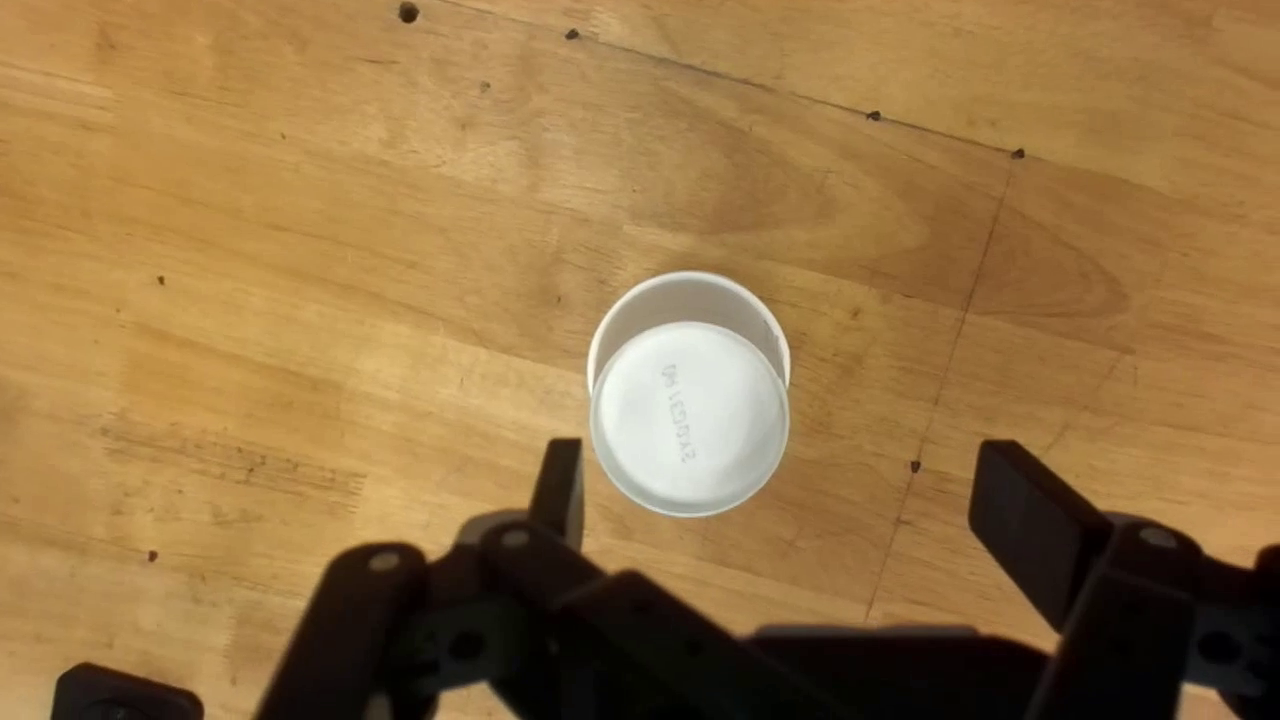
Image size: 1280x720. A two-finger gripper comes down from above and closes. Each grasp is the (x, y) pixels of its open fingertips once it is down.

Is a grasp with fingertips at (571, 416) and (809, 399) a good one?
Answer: Yes

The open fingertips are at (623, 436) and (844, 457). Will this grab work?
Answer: No

